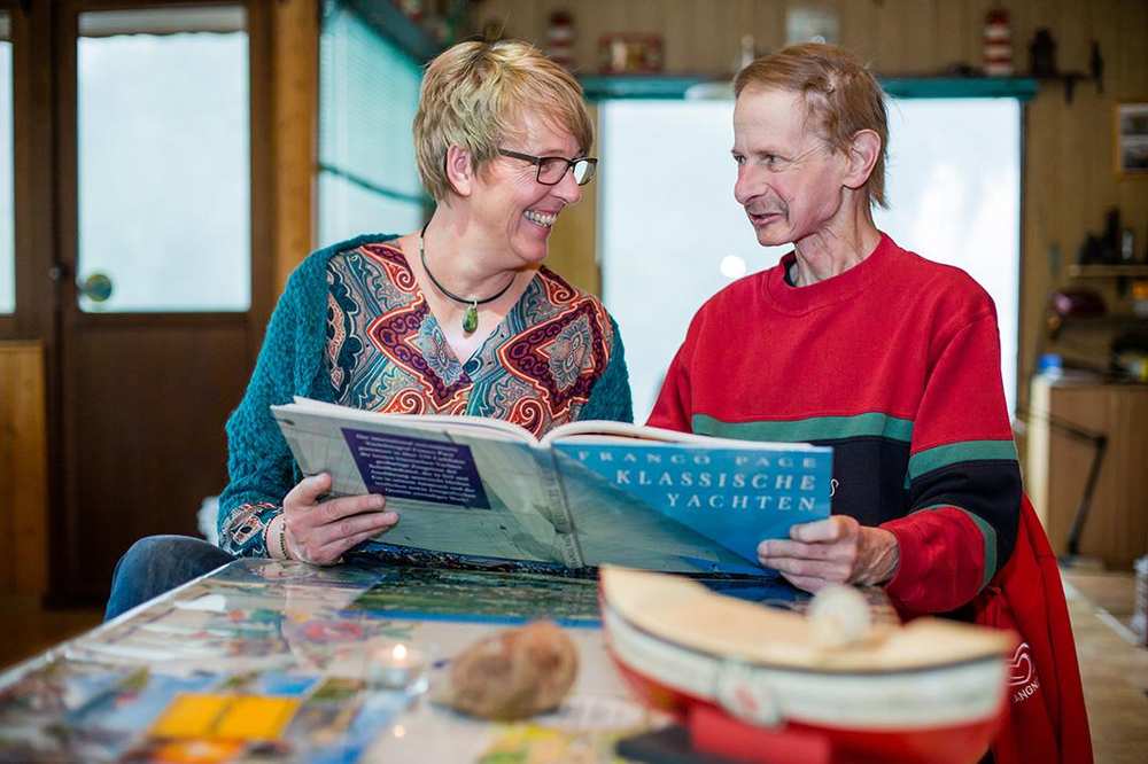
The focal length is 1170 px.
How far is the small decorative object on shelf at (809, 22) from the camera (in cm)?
637.5
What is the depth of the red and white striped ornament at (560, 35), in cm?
646.9
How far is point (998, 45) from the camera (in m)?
6.191
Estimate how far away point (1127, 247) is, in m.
6.094
